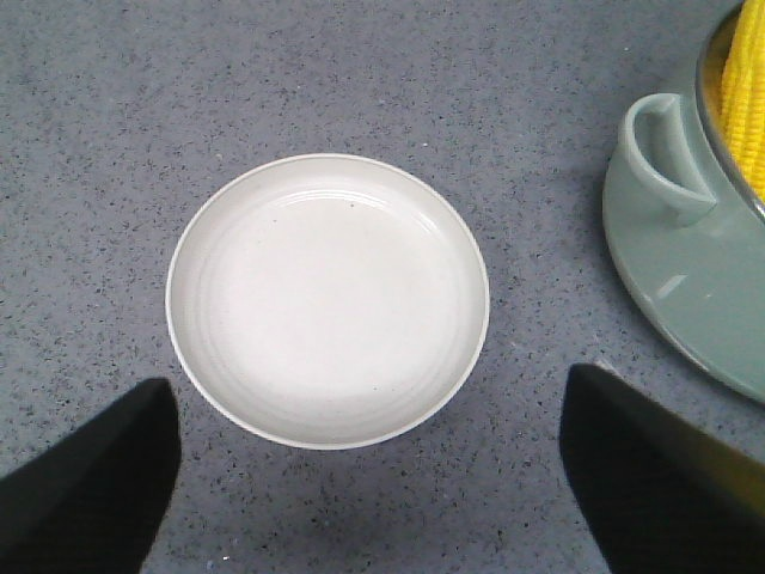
Along the gripper's pointing direction, the white plate near (328, 284) lies ahead of the fingertips by 25 centimetres.
The off-center distance of the white plate near (328, 284) from the gripper centerline is 2 centimetres left.
Measured along the approach axis, the fingertips are short of the corn near (742, 90) by 22 centimetres.
Horizontally, the corn near (742, 90) is offset from the gripper to the right.
In the gripper's frame, the corn near (742, 90) sits relative to its pointing line, up or down, at 4 centimetres up.
